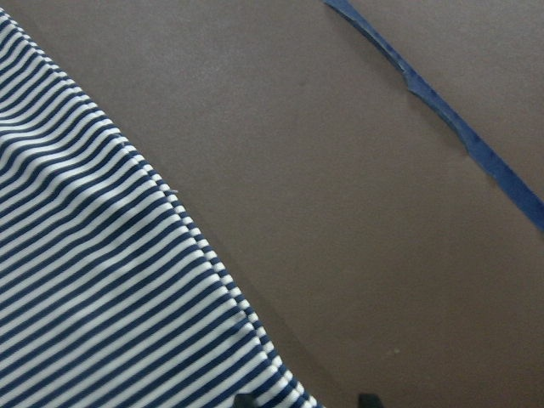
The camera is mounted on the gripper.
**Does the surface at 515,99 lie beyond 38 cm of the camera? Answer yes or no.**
no

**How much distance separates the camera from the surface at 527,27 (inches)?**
around 7.8 in

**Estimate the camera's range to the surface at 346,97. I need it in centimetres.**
around 19.1 cm

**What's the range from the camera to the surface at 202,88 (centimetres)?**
around 19.4 cm

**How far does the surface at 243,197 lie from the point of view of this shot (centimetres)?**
around 17.9 cm

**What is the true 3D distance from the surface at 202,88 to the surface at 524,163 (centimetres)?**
around 15.5 cm

